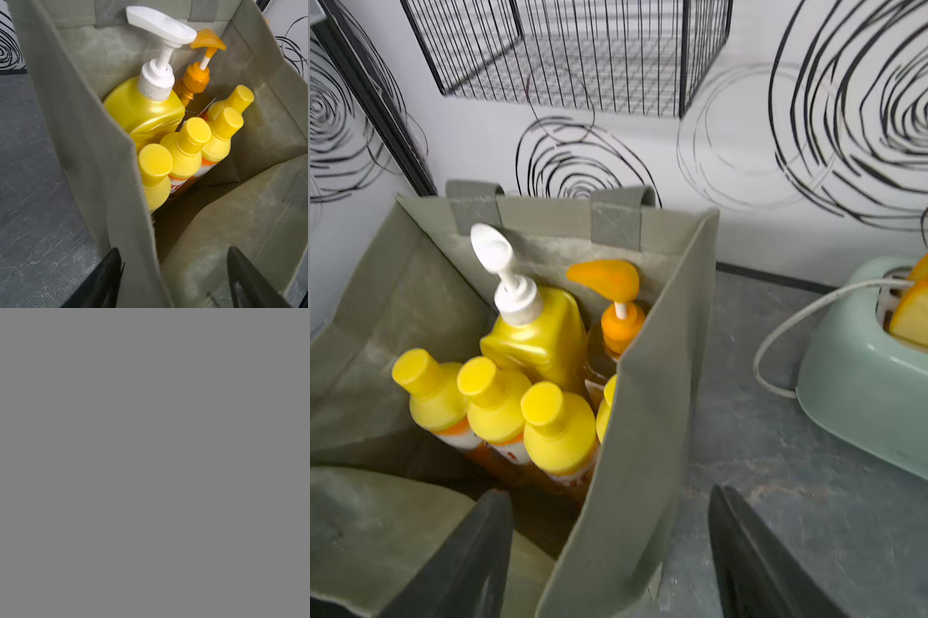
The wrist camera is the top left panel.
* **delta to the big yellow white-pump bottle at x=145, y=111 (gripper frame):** left: 3.1 cm / up: 4.3 cm / forward: 12.3 cm
